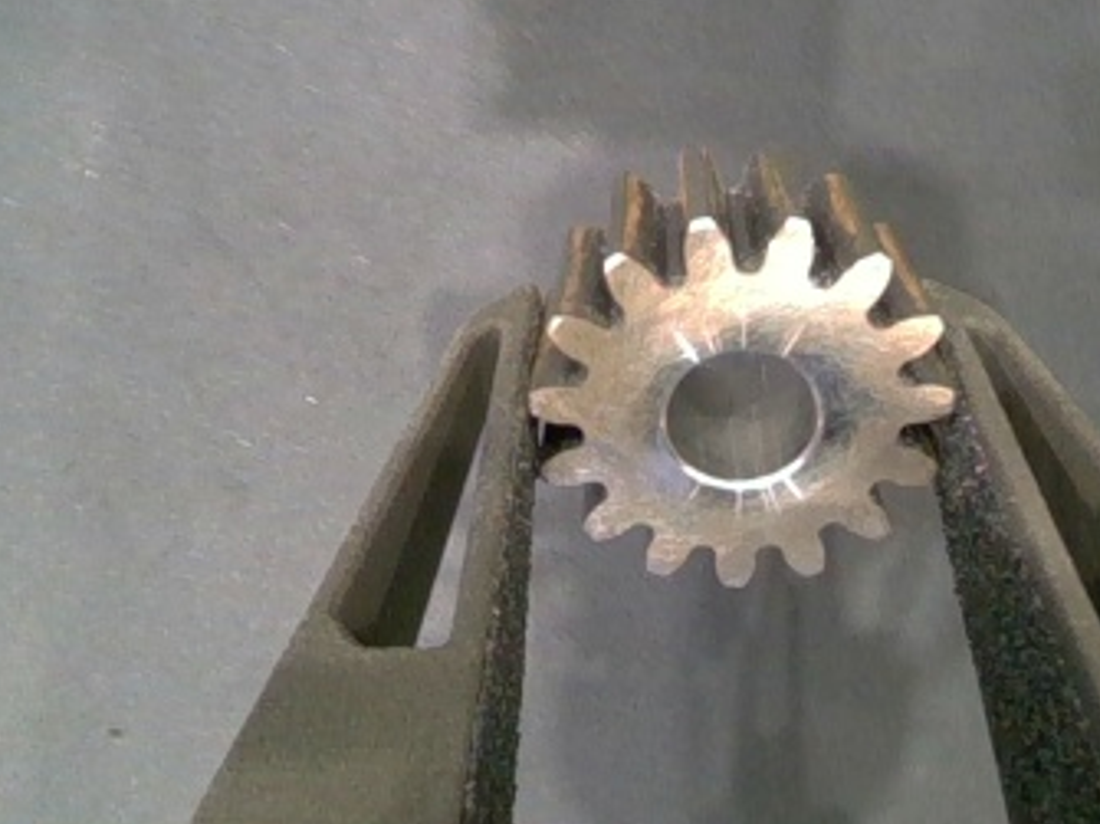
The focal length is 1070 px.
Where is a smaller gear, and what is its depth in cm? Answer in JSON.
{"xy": [740, 402], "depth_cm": 10.8}
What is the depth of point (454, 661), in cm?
7.4
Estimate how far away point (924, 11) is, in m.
0.184
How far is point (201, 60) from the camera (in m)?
0.189
